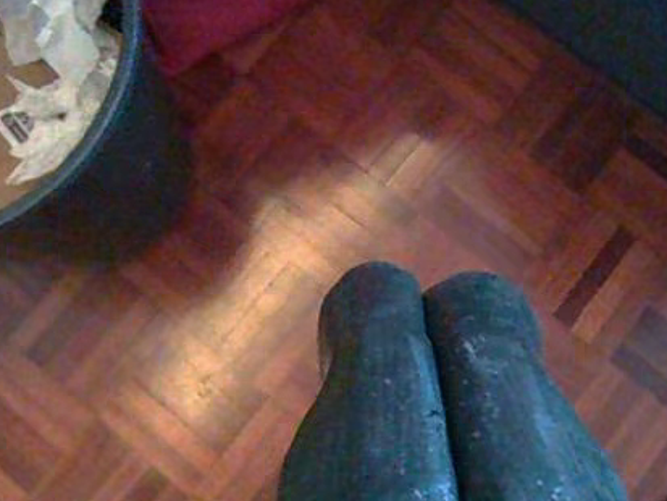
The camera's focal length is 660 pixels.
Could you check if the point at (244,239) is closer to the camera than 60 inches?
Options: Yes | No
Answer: Yes
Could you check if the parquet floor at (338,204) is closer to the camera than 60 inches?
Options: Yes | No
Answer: Yes
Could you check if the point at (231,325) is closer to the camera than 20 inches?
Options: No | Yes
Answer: No
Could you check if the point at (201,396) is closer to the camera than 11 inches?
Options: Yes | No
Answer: No
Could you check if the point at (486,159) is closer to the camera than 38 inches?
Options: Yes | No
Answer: Yes
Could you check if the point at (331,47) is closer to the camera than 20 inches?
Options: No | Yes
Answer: No
